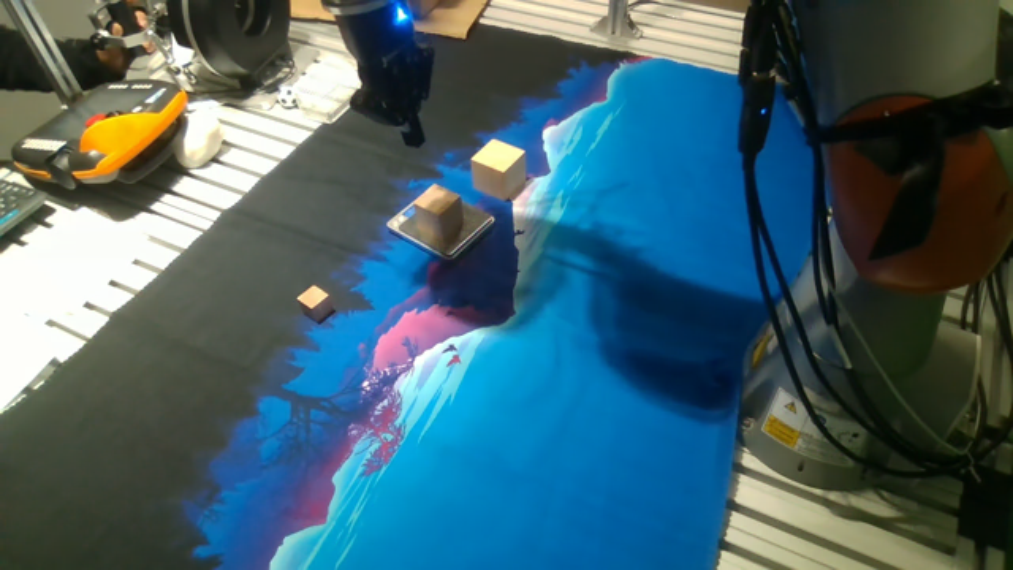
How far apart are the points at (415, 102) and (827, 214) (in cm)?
45.9
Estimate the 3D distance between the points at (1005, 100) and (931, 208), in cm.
7.8
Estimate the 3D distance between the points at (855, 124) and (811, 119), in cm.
4.2
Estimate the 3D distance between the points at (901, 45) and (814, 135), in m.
0.085
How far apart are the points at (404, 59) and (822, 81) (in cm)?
43.6
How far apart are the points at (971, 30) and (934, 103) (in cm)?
4.6
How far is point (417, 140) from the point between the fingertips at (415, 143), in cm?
1.6
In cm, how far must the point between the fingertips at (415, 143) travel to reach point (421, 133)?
1.7
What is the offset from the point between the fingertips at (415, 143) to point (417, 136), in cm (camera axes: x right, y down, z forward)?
0.4, -0.4, -1.7
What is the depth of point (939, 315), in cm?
52.3
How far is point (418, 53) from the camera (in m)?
0.806
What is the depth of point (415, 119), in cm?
82.4
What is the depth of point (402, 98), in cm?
78.3
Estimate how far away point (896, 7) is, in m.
0.450
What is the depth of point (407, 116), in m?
0.803
